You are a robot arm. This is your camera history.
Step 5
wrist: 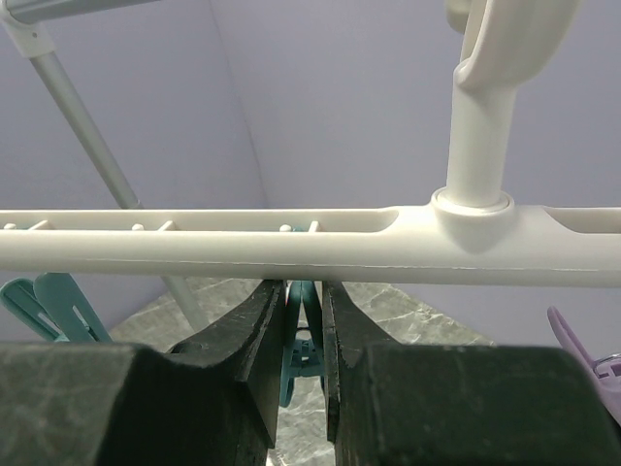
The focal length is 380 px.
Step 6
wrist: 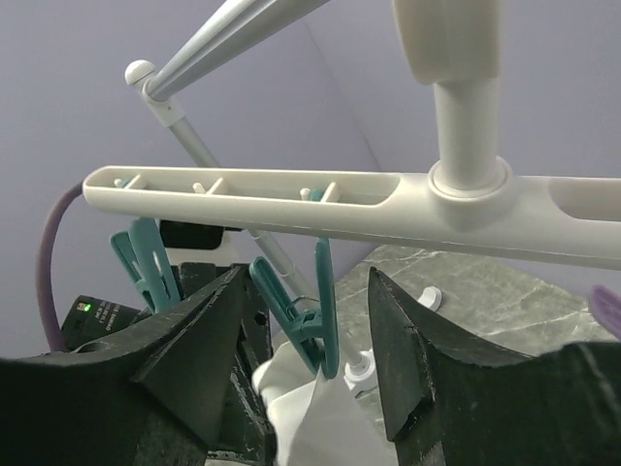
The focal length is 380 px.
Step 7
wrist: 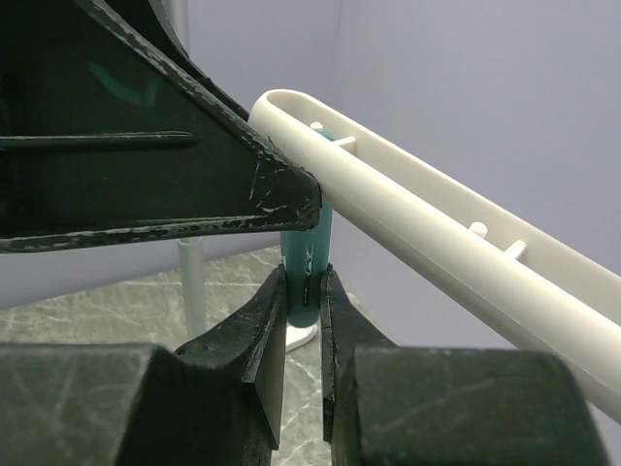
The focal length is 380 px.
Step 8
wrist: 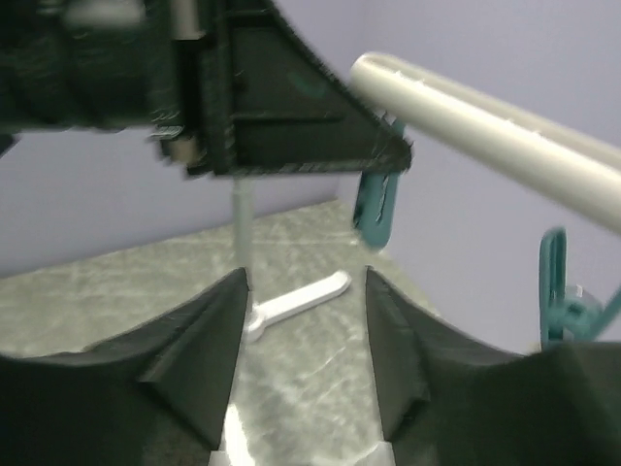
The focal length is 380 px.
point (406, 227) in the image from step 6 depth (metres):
0.120
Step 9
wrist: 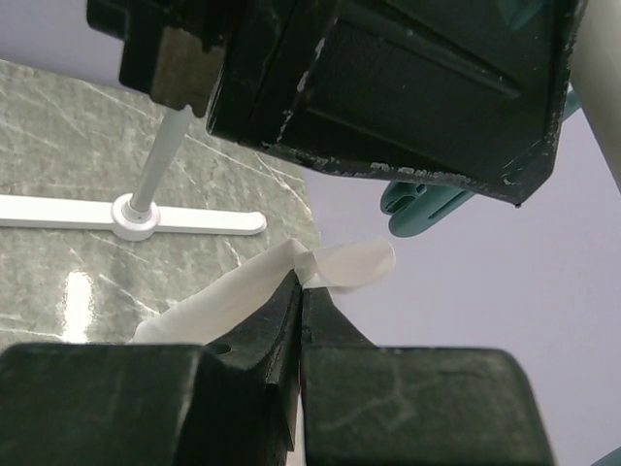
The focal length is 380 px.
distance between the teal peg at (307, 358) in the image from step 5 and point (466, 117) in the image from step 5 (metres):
0.089
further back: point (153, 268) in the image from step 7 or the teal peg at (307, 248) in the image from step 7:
point (153, 268) in the image from step 7
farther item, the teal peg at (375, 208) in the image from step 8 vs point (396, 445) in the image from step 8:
teal peg at (375, 208) in the image from step 8
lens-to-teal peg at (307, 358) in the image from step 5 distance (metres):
0.129
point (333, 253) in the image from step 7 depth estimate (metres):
0.762
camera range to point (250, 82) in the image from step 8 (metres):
0.154
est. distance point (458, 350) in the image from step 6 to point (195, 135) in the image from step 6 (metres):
0.388
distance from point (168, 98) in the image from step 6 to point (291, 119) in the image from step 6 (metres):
0.391
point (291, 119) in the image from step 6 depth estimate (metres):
0.726
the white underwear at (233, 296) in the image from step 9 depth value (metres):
0.171
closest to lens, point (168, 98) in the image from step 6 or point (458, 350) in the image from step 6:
point (458, 350) in the image from step 6
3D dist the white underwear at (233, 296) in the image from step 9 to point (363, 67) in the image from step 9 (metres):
0.132
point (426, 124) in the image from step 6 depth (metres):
0.601
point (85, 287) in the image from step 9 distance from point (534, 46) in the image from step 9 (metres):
0.485
